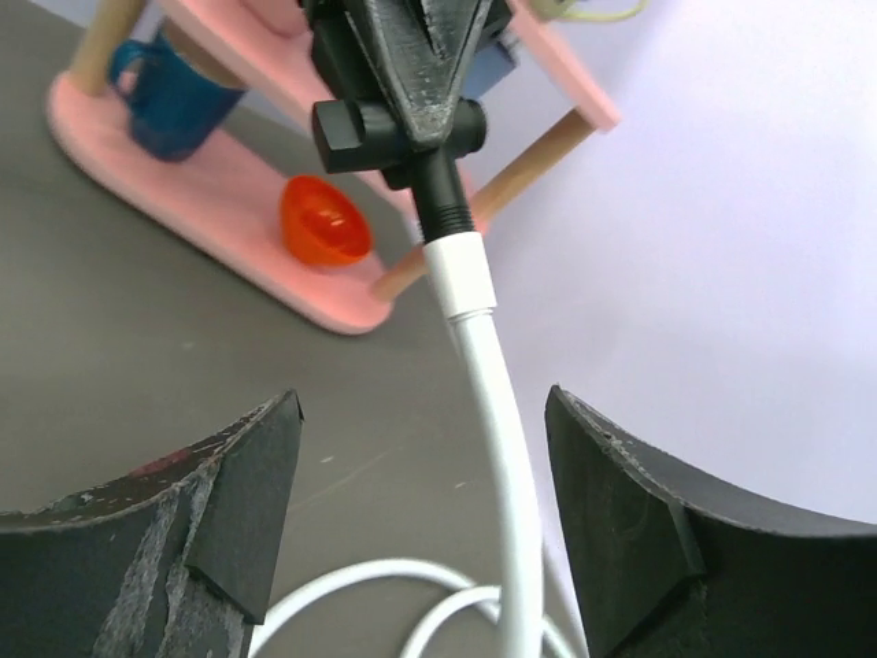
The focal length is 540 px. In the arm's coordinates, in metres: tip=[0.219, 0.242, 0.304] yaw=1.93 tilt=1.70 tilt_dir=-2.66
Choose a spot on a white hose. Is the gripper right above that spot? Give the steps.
White hose: at (491, 398)
Going straight down, the gripper lands: below the picture
Offset right in the picture ≈ 0.031 m
Offset up in the picture ≈ 0.024 m
Picture right, in the arm's axes = (cos(yaw), sin(yaw)) = (cos(1.93), sin(1.93)) = (-0.352, 0.936)
Picture up, in the arm's axes = (-sin(yaw), cos(yaw)) = (-0.936, -0.352)
Move = offset right · picture right + offset up · picture up = 0.031 · (-0.352, 0.936) + 0.024 · (-0.936, -0.352) = (-0.033, 0.021) m
Target = tip + move = (0.219, 0.242) + (-0.033, 0.021) = (0.186, 0.263) m
Distance to move = √((-0.033)² + 0.021²) = 0.039 m
Lined up (within 0.02 m)? 0.039 ≥ 0.02, so no
